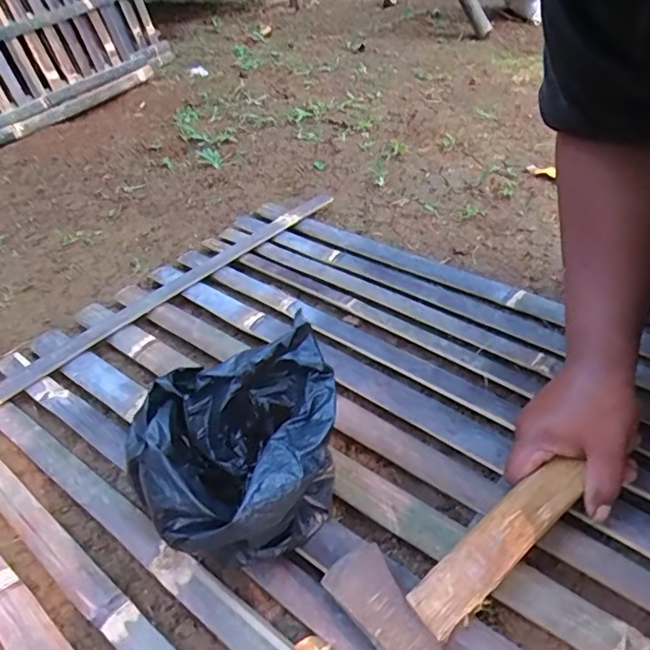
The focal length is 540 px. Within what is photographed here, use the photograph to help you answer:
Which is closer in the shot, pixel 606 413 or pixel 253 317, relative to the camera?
pixel 606 413

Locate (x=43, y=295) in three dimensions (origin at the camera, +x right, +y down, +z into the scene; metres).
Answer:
(-0.384, -0.040, 0.735)

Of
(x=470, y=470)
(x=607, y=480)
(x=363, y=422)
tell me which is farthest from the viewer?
(x=363, y=422)

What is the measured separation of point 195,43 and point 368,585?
5.313 ft

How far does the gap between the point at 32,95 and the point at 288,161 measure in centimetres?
58.7

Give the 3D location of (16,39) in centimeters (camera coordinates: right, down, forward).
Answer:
(-53.3, -49.3, 93.1)

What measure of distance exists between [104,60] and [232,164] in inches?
18.93

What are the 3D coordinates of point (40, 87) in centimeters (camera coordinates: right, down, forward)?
(-59.3, -49.5, 112.1)

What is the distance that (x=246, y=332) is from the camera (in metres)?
0.636

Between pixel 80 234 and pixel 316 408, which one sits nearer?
pixel 316 408

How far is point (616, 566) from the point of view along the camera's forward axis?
15.67 inches

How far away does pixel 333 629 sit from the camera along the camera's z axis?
375 millimetres

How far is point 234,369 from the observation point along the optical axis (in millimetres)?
430

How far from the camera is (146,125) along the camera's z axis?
114.9 cm

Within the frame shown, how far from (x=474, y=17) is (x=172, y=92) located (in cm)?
86.1

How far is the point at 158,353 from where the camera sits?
0.601 metres

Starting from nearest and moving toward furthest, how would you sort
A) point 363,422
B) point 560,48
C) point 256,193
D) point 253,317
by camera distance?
point 560,48 < point 363,422 < point 253,317 < point 256,193

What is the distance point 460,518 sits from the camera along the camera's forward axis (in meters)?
0.453

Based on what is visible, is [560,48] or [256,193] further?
[256,193]

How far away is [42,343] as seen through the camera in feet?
2.067

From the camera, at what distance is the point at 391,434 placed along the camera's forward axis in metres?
0.502

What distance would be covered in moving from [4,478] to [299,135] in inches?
32.31

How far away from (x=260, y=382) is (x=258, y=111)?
2.983 feet
